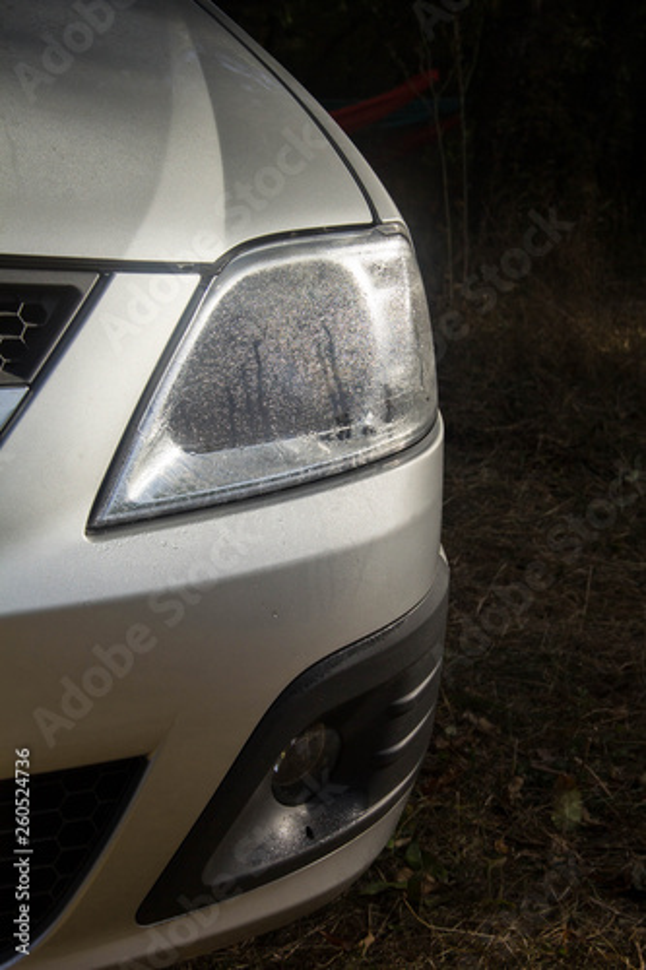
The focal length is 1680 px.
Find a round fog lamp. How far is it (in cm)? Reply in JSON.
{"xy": [305, 765], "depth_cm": 171.6}
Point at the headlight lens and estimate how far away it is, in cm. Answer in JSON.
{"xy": [282, 379], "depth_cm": 166.1}
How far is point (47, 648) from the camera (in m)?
1.491
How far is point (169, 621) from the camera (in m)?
1.536
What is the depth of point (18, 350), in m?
1.547
